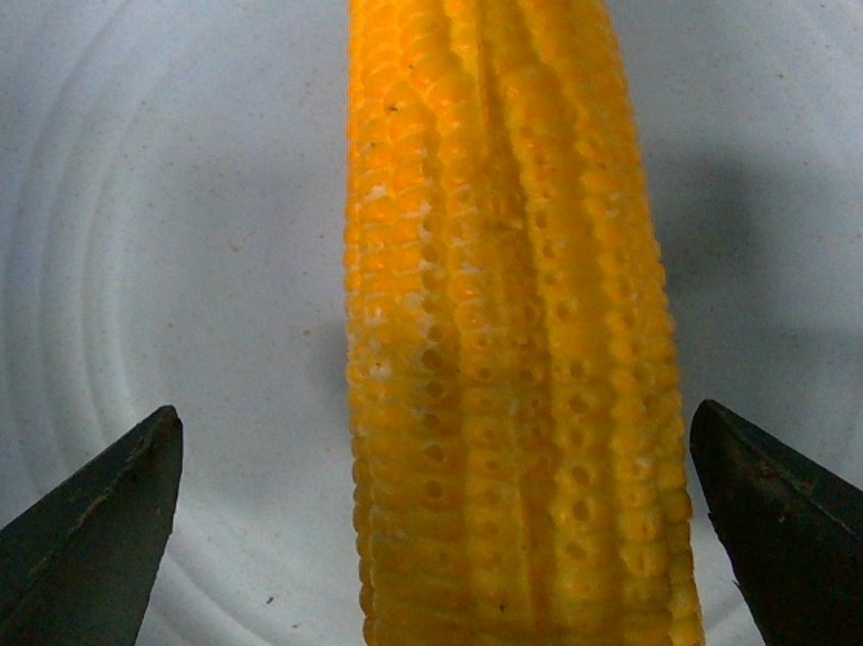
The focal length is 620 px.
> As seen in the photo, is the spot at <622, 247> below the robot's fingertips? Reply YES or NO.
NO
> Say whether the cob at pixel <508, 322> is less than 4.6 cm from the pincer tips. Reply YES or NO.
YES
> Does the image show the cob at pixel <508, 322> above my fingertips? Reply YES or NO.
YES
